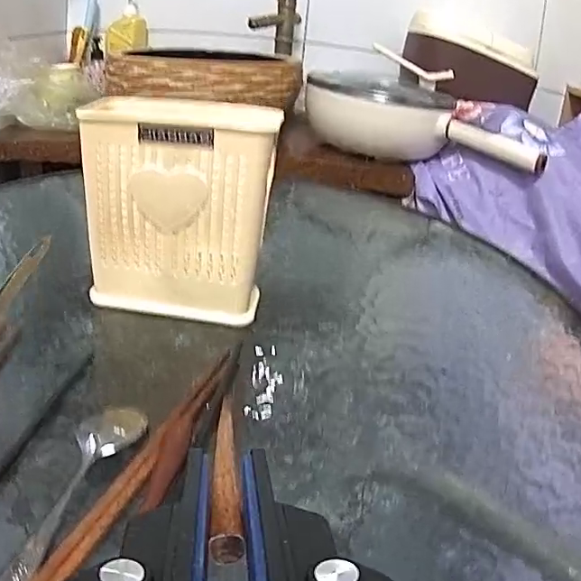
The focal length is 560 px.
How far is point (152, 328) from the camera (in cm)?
42.8
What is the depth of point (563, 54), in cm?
111.2
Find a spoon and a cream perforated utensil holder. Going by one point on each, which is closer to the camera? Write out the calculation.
Spoon: pixel (115, 429), depth ≈ 31.2 cm
Cream perforated utensil holder: pixel (175, 177), depth ≈ 38.1 cm
Compare the depths: 31.2 < 38.1
Closer to the camera: spoon
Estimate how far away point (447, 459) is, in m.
0.32
